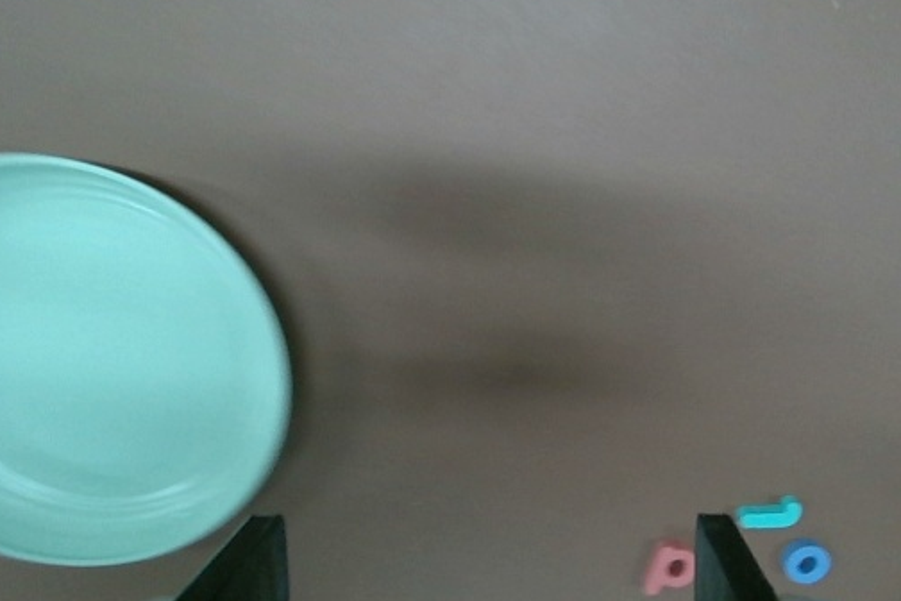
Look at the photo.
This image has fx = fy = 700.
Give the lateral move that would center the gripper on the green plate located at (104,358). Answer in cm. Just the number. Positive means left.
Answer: +19.8
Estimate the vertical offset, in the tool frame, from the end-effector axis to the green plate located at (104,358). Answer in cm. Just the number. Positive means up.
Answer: +0.3
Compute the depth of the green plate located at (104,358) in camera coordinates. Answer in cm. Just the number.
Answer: 33.1
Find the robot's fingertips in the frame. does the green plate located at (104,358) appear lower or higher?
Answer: higher
